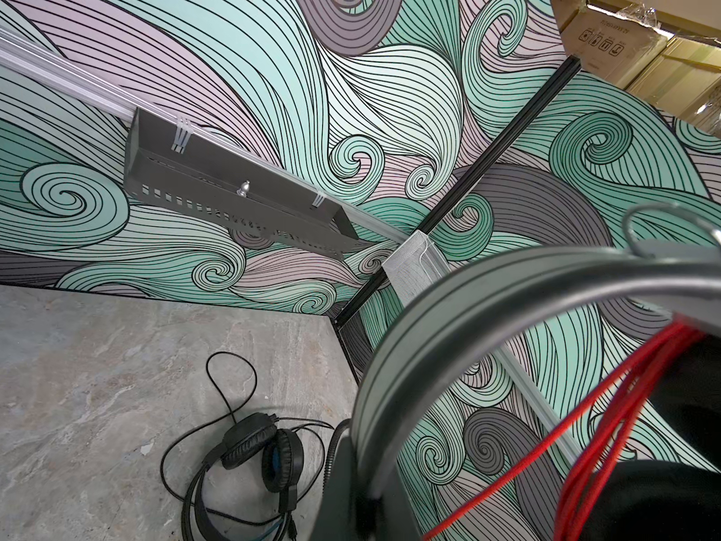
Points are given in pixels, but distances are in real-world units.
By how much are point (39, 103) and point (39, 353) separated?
1.198 ft

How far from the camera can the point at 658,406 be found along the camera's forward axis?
0.409ft

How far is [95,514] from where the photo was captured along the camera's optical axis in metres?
0.42

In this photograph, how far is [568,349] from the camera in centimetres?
65.9

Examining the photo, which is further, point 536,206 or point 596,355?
point 536,206

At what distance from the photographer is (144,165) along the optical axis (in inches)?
15.02

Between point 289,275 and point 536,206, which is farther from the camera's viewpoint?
point 289,275

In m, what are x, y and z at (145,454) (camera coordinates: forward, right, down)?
(0.498, -0.361, 0.288)

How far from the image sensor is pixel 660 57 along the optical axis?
60.04 inches

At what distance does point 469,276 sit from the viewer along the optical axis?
7.6 centimetres

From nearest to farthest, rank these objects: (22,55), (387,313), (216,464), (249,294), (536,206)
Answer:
(22,55), (216,464), (536,206), (249,294), (387,313)

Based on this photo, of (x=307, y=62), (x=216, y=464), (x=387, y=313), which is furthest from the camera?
(x=387, y=313)

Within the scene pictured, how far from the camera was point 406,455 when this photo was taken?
86.7 centimetres

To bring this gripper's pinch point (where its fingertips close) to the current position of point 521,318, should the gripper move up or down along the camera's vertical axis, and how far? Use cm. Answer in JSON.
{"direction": "up", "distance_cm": 4.4}

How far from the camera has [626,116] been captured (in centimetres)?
65.9

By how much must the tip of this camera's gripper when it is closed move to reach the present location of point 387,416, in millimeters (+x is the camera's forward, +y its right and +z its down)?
(-26, 7, -23)

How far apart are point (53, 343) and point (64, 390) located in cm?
8.9

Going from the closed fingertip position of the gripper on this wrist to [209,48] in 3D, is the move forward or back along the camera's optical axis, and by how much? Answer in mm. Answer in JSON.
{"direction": "forward", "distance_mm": 362}

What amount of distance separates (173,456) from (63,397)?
0.636 feet

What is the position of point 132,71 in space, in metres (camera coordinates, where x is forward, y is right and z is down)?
(0.436, -0.324, -0.265)

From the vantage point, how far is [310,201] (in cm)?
67.4

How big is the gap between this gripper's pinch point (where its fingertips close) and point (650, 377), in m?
0.12

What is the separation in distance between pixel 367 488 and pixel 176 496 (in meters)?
0.60

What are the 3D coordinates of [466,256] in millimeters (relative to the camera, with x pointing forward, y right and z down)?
(850, 296, -34)

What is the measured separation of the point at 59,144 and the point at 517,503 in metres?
1.07

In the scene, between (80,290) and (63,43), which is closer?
(63,43)

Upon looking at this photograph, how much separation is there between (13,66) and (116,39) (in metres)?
0.12
